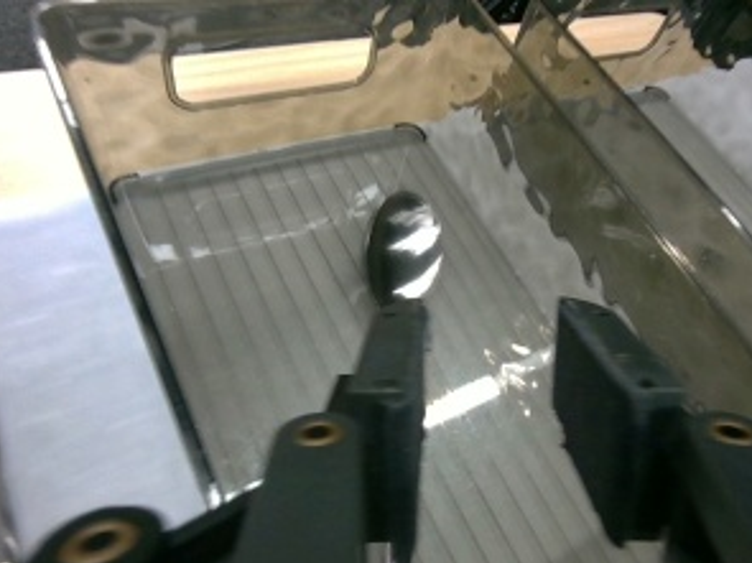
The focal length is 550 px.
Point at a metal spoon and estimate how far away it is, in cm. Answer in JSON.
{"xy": [406, 256], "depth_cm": 21.6}
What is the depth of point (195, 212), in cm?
22.7
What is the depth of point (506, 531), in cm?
19.4
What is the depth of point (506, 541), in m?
0.19
